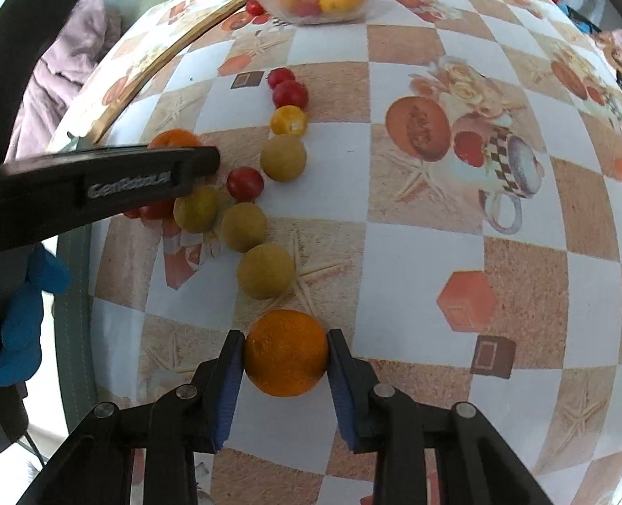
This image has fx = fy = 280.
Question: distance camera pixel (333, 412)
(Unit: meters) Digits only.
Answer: 0.120

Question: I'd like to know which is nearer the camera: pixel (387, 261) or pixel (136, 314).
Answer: pixel (387, 261)

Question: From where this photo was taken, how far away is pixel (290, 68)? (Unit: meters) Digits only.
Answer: 0.184

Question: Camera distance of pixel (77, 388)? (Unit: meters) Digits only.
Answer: 0.130

